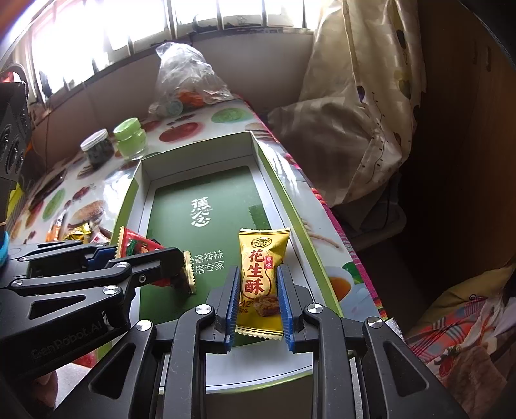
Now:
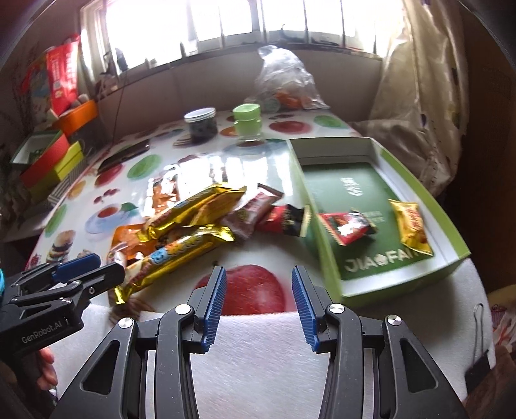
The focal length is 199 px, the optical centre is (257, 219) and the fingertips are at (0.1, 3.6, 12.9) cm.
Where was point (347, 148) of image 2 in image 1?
[221, 152]
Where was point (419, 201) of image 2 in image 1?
[291, 227]
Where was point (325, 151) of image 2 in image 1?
[189, 162]
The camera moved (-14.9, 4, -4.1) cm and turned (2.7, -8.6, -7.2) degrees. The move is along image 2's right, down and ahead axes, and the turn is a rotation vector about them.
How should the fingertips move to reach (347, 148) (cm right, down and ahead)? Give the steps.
Same point in image 1: (221, 152)
Lens distortion: too large to triangulate
Estimated depth ≈ 28.5 cm
Right of the camera ≈ 14.7 cm
Down from the camera ≈ -11.5 cm
From the fingertips = (right, down, depth) - fingertips = (14.7, -11.5, 28.5) - (0.1, 3.6, 12.9) = (14.6, -15.1, 15.6) cm
If I closed now, would that point be between the fingertips? no
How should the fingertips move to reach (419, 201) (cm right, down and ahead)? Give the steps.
Same point in image 1: (291, 227)
Lens distortion: too large to triangulate
Estimated depth ≈ 18.0 cm
Right of the camera ≈ 19.5 cm
Down from the camera ≈ -2.2 cm
From the fingertips = (right, down, depth) - fingertips = (19.5, -2.2, 18.0) - (0.1, 3.6, 12.9) = (19.4, -5.8, 5.1) cm
If I closed now, would that point be between the fingertips? no
